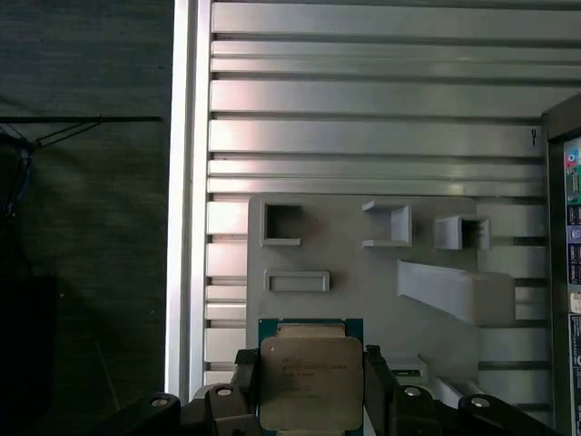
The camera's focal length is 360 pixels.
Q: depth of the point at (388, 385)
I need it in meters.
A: 0.122 meters.
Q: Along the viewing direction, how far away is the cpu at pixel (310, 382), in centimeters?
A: 14.8 centimeters.
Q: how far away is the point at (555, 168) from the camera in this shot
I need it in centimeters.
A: 33.5 centimeters.
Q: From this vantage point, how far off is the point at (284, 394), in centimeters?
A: 14.8 centimeters.
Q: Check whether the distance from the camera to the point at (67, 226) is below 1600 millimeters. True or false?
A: True.
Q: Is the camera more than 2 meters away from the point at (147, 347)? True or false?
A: False.
